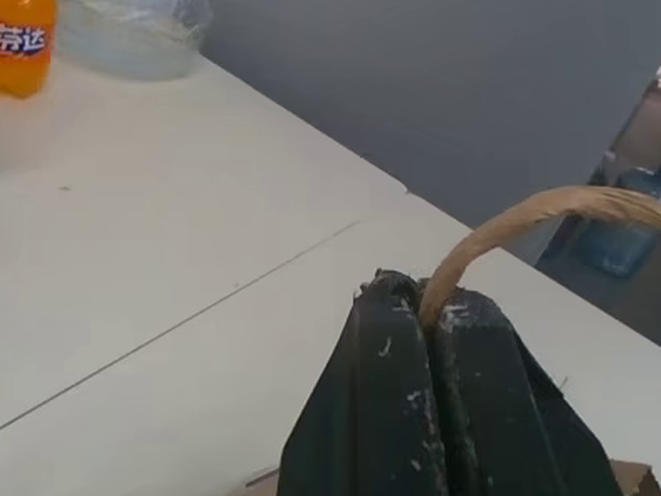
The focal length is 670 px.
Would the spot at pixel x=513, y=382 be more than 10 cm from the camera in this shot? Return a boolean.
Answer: false
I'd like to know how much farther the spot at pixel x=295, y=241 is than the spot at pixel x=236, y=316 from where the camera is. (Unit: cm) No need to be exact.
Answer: 8
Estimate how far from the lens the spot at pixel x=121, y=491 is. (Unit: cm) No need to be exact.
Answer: 29
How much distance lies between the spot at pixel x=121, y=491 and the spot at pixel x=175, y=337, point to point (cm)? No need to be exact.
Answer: 10
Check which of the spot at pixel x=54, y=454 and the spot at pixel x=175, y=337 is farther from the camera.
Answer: spot at pixel x=175, y=337
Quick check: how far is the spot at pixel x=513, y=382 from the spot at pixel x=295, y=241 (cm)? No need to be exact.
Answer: 42
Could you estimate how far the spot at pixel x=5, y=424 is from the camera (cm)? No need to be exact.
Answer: 30
